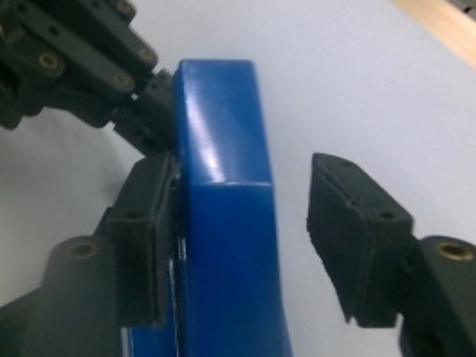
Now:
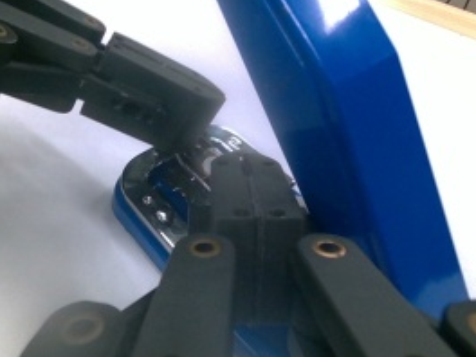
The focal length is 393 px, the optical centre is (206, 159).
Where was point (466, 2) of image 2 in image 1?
out of view
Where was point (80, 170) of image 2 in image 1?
[115, 157]
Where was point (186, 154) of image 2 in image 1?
moved
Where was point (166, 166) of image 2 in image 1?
moved
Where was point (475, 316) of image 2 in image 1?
on the gripper
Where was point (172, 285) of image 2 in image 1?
on the gripper
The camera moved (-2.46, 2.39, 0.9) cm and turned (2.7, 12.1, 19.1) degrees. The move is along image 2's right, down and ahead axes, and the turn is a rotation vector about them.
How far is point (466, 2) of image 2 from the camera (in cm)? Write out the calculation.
Match in image 1: out of view, so can't triangulate
Depth: about 115.7 cm
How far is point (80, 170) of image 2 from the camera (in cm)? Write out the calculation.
Match in image 1: (115, 157)
Lens distortion: small
Corrected for the turn = (115, 157) rotated by (-2.7, -12.1, -19.1) degrees = (31, 222)
Disparity in y = 222 - 170 = 52 px
Pixels from centre = 222 - 159 = 63 px
Depth = (focal length * move down - pixels from centre * move ahead) / disparity = (393 * 2.39 - 63 * 0.9) / 52 = (939.27 - 56.7) / 52 = 882.57 / 52 = 17.0 cm
